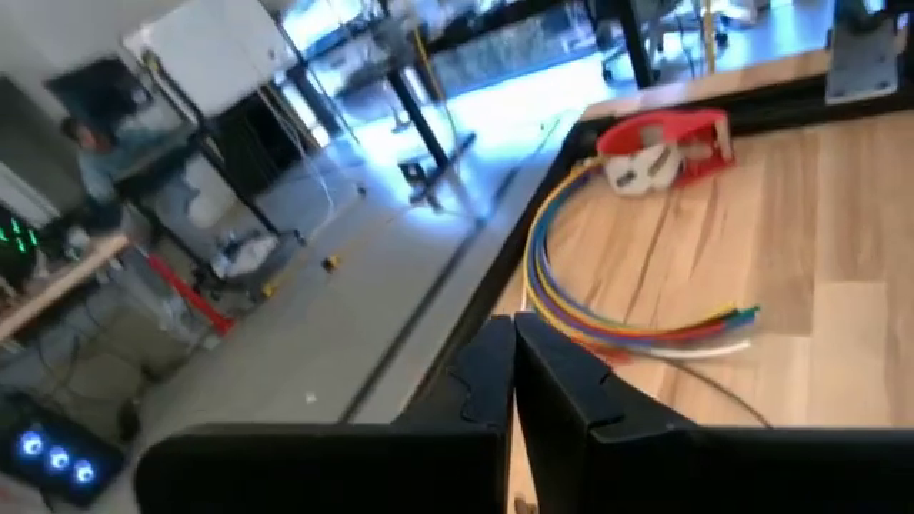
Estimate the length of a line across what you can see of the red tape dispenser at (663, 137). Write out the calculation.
Physical size ≈ 8.5 cm
Opposite edges: (658, 112), (673, 186)
Size in pixels = sqrt((673 - 658)^2 + (186 - 112)^2) = 76 px
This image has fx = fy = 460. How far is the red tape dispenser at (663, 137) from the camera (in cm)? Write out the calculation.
Depth = focal length * physical size / size in pixels = 460 * 8.5 / 76 = 51.4 cm
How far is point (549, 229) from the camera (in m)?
0.553
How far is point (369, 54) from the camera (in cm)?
249.8
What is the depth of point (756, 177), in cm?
45.2
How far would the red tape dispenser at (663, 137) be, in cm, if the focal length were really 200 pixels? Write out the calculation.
Depth = focal length * physical size / size in pixels = 200 * 8.5 / 76 = 22.4 cm
